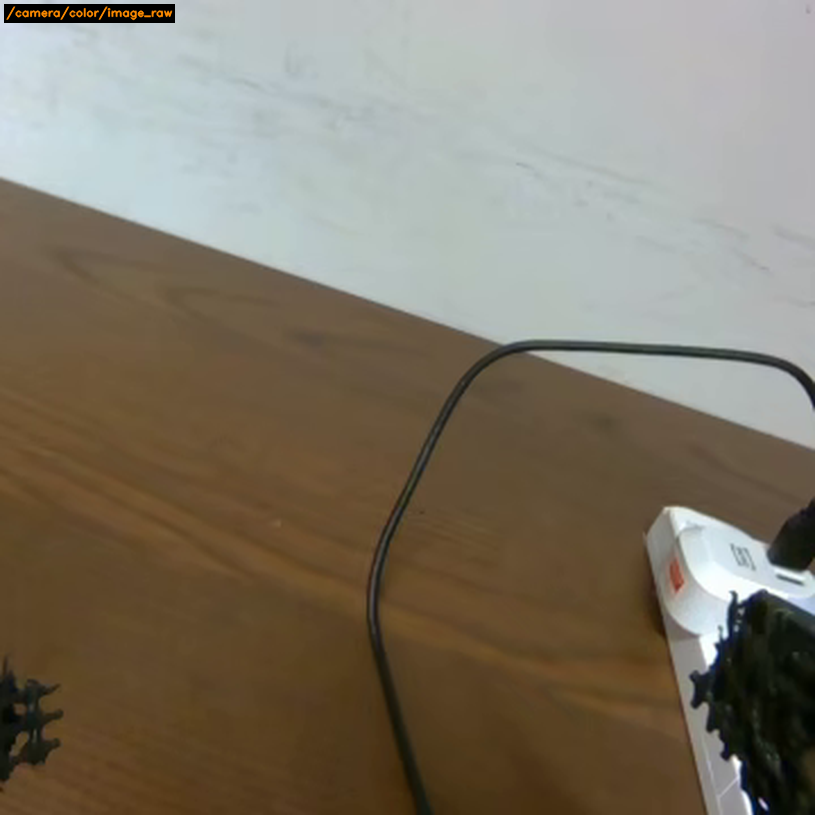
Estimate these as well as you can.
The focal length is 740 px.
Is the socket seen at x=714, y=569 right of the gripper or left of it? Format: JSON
{"answer": "right"}
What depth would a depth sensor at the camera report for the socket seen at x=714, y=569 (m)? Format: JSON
{"answer_m": 0.326}
